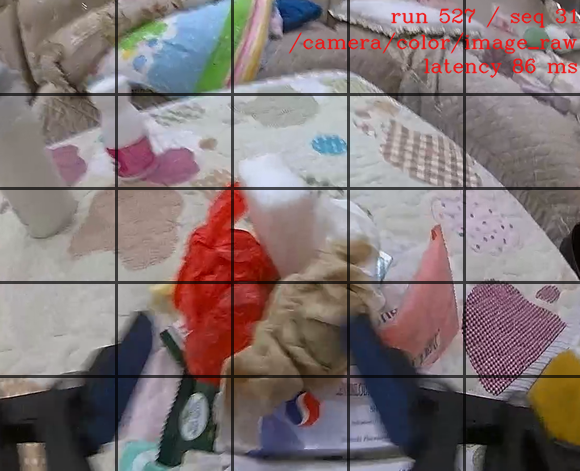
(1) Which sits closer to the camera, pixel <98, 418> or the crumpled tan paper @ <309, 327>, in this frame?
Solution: pixel <98, 418>
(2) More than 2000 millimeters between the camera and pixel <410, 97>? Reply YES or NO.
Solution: NO
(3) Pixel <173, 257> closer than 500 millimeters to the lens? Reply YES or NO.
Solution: YES
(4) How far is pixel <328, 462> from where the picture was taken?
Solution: 122 millimeters
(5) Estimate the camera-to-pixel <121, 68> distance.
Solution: 707 millimeters
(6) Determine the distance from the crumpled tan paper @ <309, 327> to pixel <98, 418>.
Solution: 81 millimeters
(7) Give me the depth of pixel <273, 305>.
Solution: 132 millimeters
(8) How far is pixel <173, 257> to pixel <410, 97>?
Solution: 1122 millimeters
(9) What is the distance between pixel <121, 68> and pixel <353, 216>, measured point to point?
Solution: 848 millimeters
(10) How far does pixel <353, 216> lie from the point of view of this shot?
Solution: 168 millimeters
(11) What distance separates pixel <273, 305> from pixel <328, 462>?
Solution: 80 millimeters
